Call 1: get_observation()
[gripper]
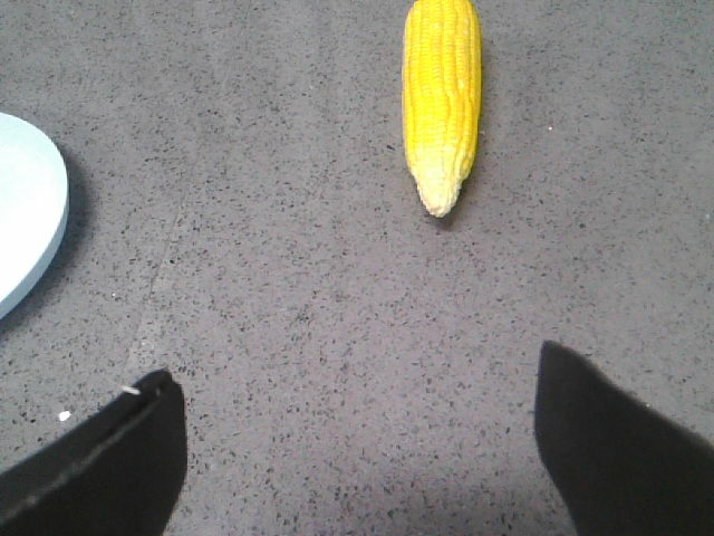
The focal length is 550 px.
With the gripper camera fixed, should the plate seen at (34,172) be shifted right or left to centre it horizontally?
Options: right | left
right
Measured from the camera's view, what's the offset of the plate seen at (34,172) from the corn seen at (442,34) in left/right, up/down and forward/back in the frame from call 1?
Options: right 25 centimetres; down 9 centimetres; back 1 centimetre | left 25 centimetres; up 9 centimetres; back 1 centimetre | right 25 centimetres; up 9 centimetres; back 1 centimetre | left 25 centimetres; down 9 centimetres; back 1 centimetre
left 25 centimetres; down 9 centimetres; back 1 centimetre
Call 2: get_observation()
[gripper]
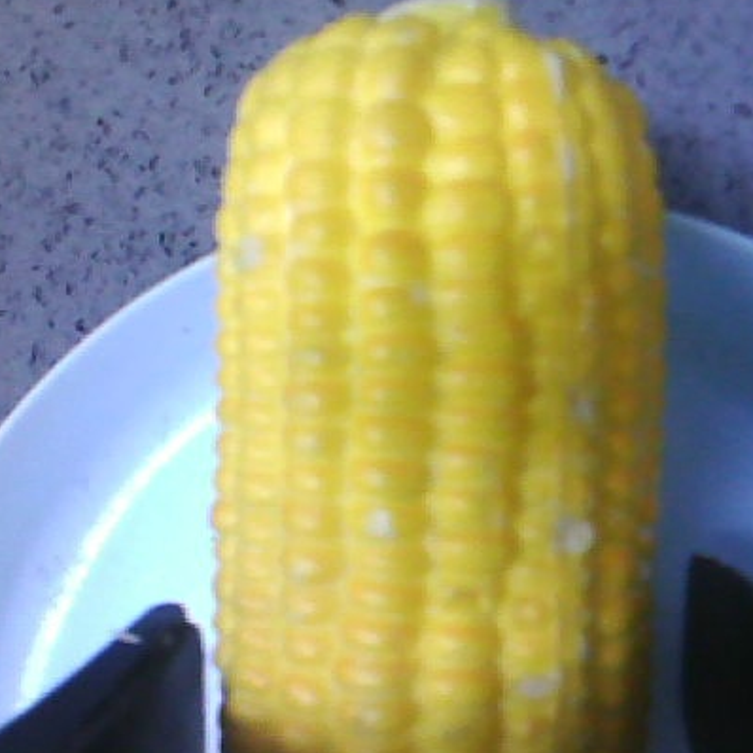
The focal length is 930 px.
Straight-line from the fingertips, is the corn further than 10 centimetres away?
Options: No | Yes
No
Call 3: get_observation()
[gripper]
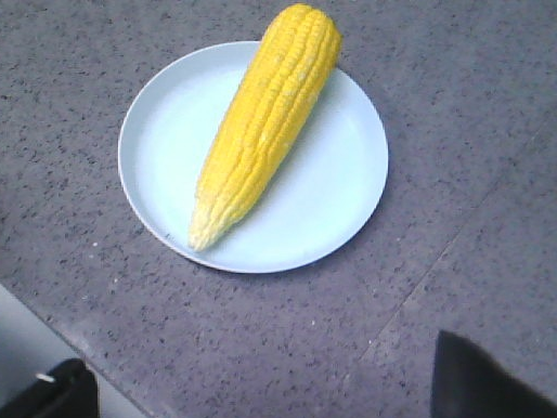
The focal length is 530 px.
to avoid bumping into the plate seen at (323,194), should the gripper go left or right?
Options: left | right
left
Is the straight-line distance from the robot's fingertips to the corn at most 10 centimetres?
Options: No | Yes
No
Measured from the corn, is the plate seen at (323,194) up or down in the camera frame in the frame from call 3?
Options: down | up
down
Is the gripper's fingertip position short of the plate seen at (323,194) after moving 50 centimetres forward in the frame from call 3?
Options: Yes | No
No
